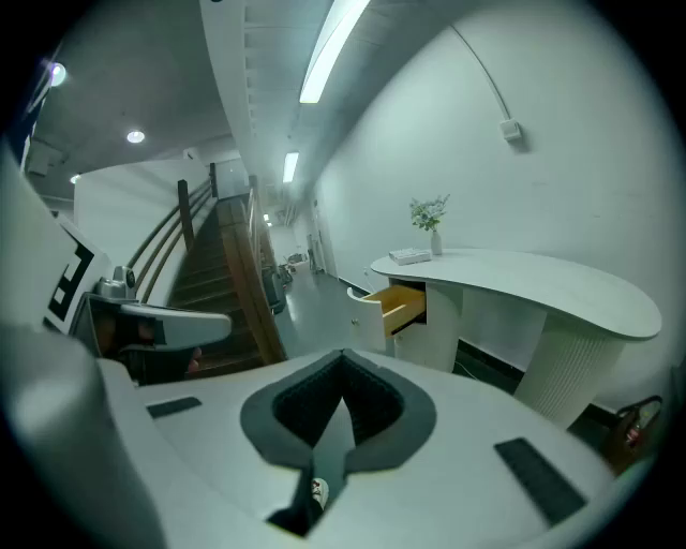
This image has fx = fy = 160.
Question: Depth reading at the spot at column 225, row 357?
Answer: 1.13 m

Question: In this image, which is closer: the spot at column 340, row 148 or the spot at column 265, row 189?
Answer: The spot at column 340, row 148

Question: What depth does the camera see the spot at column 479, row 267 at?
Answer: 0.50 m

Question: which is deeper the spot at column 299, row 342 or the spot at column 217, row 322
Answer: The spot at column 299, row 342

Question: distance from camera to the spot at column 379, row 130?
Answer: 1.18 m

